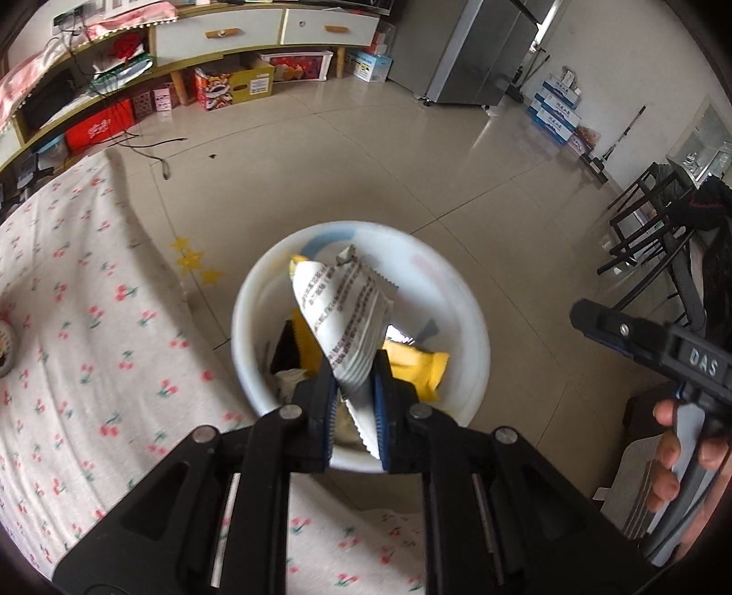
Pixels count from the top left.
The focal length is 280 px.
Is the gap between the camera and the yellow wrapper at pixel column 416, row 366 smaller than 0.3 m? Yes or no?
yes

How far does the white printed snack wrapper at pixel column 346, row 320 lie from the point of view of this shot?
around 0.090 m

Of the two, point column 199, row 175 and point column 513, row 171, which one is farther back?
point column 513, row 171

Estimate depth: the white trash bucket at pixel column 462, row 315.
around 0.223 m

